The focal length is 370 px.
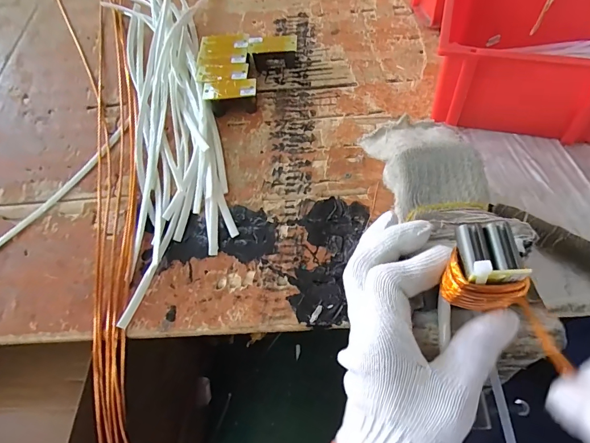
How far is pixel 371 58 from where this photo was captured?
55.4cm

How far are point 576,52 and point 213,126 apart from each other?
1.610 ft

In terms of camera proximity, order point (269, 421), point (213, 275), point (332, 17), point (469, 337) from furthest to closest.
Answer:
point (269, 421) → point (332, 17) → point (213, 275) → point (469, 337)

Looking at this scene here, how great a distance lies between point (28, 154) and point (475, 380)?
0.60 m

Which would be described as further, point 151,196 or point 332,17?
point 332,17

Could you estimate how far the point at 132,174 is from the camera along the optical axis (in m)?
0.49

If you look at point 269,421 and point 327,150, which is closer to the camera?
point 327,150

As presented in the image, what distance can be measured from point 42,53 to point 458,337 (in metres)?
0.78

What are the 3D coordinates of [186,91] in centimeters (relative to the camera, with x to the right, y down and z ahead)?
(-15.3, -18.6, 54.3)

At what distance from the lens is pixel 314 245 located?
414 mm

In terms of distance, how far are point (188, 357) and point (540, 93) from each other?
0.85m

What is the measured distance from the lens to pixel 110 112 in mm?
563

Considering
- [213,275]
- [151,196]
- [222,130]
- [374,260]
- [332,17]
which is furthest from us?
[332,17]

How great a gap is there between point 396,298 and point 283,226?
228 mm

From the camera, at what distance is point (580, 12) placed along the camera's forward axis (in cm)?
45.0

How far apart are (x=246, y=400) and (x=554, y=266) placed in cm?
95.1

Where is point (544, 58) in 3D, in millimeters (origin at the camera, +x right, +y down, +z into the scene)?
(255, -166, 355)

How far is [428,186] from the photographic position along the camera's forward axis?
0.30 m

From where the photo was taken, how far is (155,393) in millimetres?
817

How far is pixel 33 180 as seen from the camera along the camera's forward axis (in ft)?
1.70

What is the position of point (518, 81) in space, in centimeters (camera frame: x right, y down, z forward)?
(24.4, -15.3, 38.3)

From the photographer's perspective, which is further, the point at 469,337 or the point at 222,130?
the point at 222,130

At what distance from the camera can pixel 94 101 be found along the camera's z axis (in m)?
0.58
